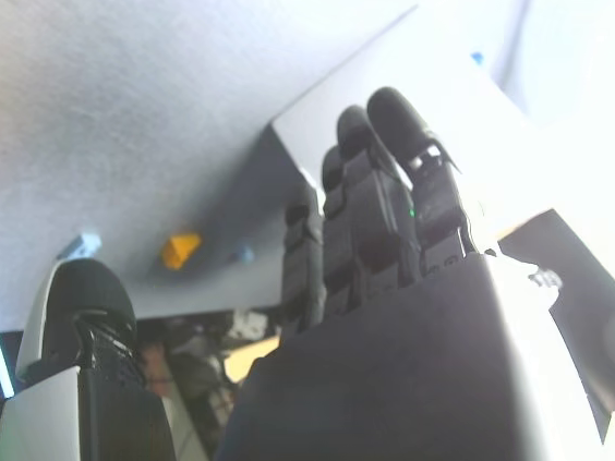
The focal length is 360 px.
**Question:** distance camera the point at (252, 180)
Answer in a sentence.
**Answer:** Along the camera's viewing axis, the point at (252, 180) is 364 mm out.

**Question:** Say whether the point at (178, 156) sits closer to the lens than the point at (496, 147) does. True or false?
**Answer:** false

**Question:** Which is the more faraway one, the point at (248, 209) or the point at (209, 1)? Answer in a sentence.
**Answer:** Looking at the point at (248, 209) and the point at (209, 1), the one further back is the point at (248, 209).

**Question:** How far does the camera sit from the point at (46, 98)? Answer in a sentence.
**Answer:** The range from the camera to the point at (46, 98) is 192 mm.

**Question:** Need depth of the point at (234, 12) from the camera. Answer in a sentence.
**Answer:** The depth at the point at (234, 12) is 207 mm.

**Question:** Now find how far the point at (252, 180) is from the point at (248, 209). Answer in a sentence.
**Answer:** The direct distance between the point at (248, 209) and the point at (252, 180) works out to 59 mm.

